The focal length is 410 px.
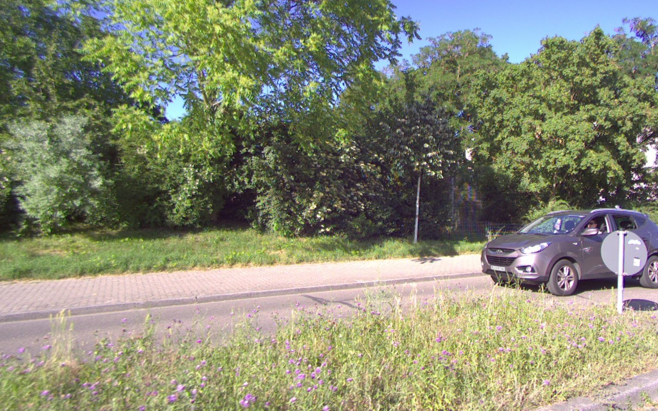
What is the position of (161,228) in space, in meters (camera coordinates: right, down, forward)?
(-5.41, 0.71, 13.61)

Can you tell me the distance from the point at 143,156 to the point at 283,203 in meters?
4.58

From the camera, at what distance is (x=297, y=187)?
1450 cm

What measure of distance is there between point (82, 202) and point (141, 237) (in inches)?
70.6

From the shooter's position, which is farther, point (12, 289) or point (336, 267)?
point (336, 267)

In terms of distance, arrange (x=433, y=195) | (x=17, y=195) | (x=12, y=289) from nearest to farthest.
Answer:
(x=12, y=289) → (x=17, y=195) → (x=433, y=195)

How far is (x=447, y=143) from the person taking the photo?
49.3ft

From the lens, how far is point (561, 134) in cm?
1644

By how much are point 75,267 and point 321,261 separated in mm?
5954

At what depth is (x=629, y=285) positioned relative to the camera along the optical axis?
8.57 meters

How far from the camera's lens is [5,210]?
12786 millimetres

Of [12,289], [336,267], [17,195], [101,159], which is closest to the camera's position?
[12,289]

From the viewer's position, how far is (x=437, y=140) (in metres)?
15.1

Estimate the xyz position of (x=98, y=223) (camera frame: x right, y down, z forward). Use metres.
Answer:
(-7.25, 0.55, 13.39)

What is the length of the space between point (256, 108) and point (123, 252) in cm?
532

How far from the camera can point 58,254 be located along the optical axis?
36.0ft

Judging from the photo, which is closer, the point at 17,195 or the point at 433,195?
the point at 17,195

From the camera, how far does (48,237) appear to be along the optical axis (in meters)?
12.2

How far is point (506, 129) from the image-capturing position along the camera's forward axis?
18301 mm

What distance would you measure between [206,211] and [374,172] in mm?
6184

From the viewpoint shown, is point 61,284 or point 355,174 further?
point 355,174

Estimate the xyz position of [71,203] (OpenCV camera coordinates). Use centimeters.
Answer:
(-687, -6, 1142)

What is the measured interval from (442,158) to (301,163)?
5253mm
